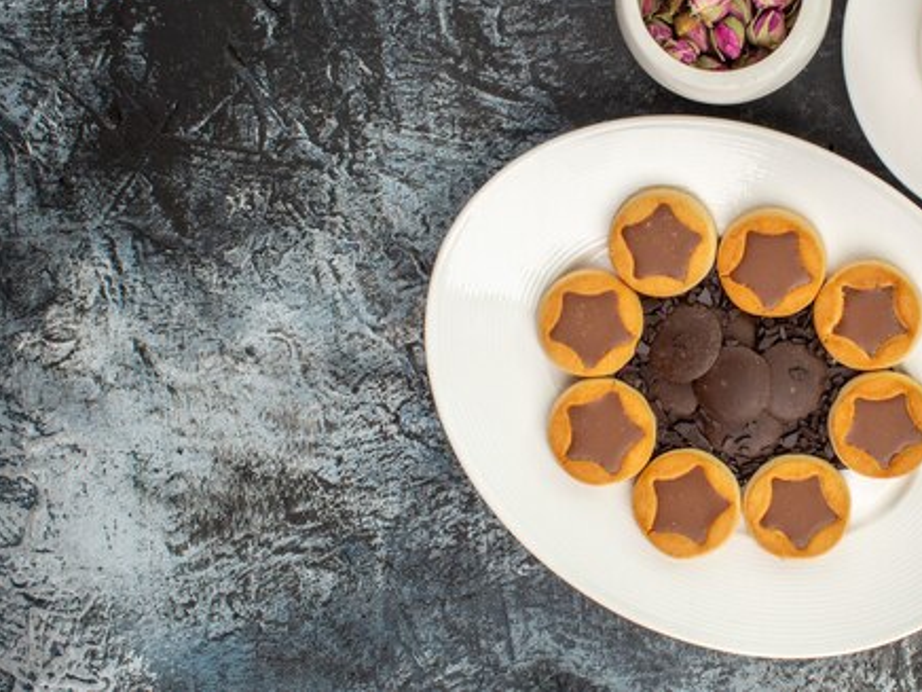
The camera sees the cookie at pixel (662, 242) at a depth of seven hundred twenty-seven millimetres.
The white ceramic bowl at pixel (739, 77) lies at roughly seven hundred two millimetres from the camera.
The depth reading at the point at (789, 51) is seven hundred one millimetres.
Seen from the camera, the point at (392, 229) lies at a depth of seven hundred seventy-seven millimetres.
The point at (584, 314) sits seven hundred thirty-three millimetres from the camera.
